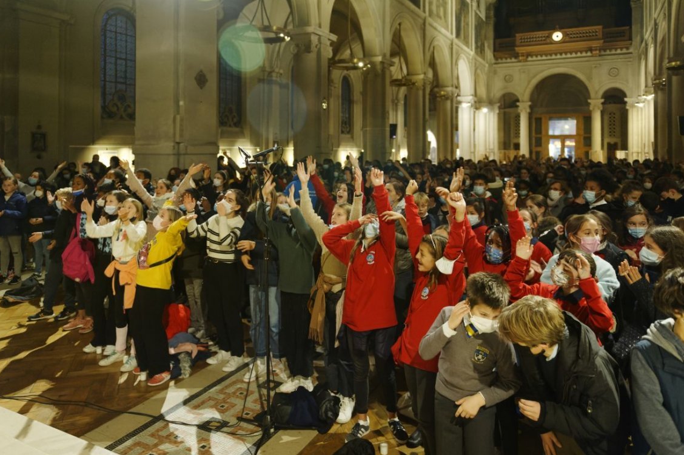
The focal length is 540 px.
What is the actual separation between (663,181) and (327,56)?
358 inches

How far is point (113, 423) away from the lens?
411 centimetres

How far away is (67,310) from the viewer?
264 inches

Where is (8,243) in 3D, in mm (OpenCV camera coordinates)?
(-5111, 245, 8269)

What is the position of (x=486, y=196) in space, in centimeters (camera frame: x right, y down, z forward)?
(192, -41, 720)

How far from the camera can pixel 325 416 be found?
409 centimetres

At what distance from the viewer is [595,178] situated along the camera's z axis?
6.39 m

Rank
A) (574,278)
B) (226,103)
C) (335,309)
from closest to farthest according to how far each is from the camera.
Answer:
(574,278) < (335,309) < (226,103)

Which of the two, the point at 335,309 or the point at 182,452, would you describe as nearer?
the point at 182,452

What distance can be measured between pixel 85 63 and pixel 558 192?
11.6m

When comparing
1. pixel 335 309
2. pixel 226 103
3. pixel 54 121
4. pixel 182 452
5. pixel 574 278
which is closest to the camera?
pixel 574 278

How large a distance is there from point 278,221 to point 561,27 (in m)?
35.6

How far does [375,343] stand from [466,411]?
4.27 feet

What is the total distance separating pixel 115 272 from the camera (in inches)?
205

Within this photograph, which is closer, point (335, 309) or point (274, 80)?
point (335, 309)

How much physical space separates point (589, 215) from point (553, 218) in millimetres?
946

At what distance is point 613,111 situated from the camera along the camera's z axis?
32.6 meters

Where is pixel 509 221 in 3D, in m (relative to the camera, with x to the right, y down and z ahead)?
(1.16, -0.04, 3.74)

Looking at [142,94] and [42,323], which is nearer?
[42,323]

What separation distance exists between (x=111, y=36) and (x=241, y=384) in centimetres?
1246

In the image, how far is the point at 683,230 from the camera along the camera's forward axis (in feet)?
12.8

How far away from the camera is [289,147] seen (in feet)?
65.0

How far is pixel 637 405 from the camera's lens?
2419mm
